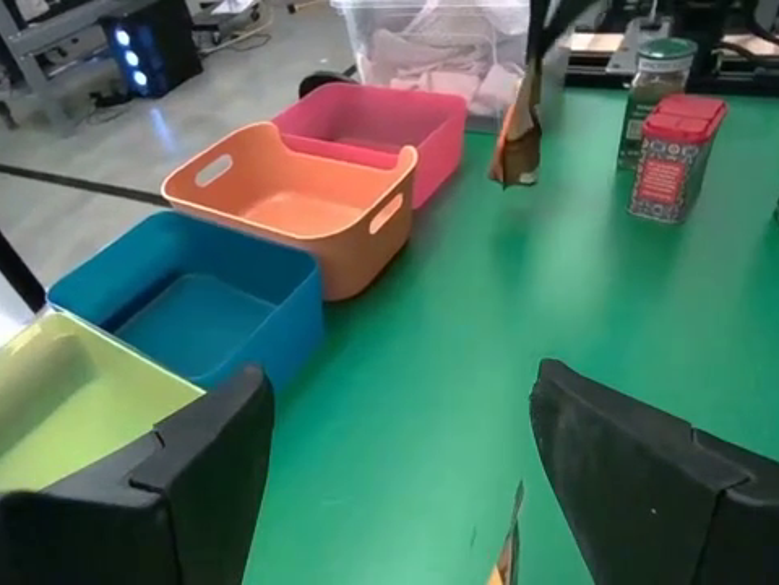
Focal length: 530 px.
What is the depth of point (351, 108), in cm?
64.6
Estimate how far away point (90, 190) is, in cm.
279.0
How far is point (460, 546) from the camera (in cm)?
29.2
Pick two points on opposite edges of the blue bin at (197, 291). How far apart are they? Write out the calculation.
Physical size ≈ 21.3 cm
Edge pixels: (78, 267), (321, 340)
Size in the image = √((321 − 78)² + (340 − 267)²) = 254 px
